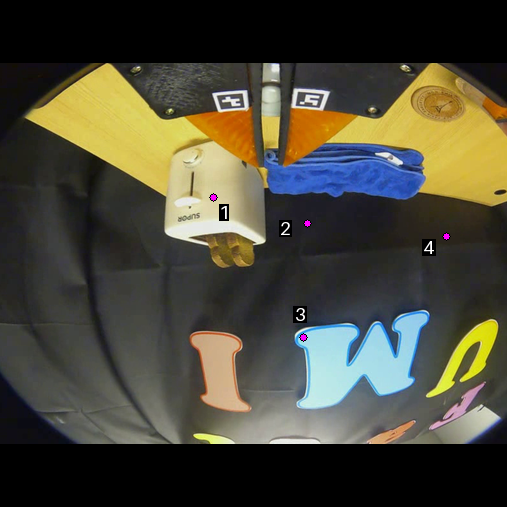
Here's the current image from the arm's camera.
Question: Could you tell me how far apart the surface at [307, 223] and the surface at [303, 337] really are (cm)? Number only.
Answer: 29.7

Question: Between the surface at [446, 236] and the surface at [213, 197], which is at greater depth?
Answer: surface at [446, 236]

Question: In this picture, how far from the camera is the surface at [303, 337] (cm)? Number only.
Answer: 42.2

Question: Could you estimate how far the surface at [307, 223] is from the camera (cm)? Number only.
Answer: 45.5

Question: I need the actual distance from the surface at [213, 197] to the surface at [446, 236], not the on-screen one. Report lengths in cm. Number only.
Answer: 57.1

